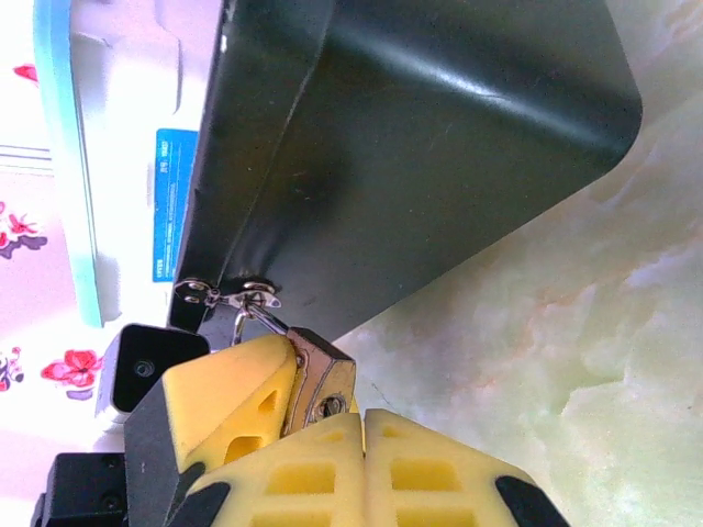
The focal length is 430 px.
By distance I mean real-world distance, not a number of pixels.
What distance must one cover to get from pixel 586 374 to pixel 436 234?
2.64 inches

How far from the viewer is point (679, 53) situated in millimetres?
110

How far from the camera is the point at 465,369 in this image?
0.185 m

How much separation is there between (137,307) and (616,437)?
44.3 cm

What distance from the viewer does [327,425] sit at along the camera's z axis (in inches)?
3.24

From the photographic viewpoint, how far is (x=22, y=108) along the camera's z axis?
2.194 ft

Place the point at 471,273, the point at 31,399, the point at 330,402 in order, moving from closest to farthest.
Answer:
the point at 330,402, the point at 471,273, the point at 31,399

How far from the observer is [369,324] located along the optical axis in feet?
0.865

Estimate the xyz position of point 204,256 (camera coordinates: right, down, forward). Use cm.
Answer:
(-4.7, -0.2, 13.3)

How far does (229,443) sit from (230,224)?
0.187ft

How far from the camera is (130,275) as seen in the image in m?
0.397

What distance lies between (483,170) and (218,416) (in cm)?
8.6

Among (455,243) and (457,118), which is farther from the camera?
(455,243)

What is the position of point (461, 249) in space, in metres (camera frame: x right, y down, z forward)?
(0.032, -0.004, 0.130)

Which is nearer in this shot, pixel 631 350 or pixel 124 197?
pixel 631 350

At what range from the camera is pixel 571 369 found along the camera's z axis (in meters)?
0.138

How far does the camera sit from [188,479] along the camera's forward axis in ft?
0.325

